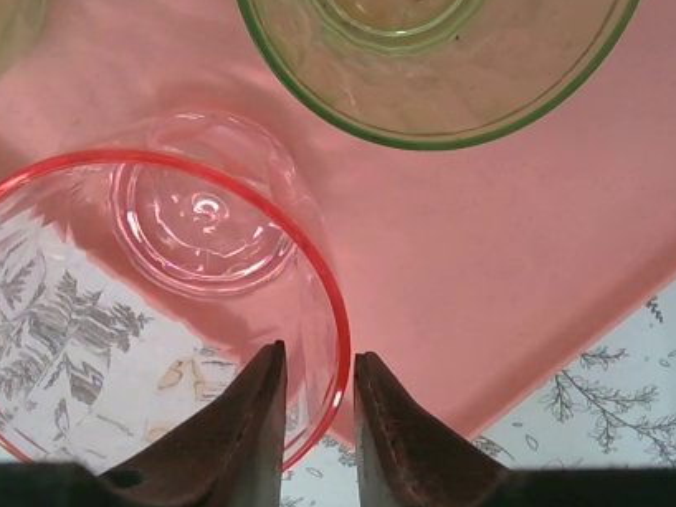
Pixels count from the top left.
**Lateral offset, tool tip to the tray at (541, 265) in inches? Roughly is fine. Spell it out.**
Three inches to the right.

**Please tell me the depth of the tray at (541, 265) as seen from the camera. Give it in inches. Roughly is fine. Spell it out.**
Nine inches.

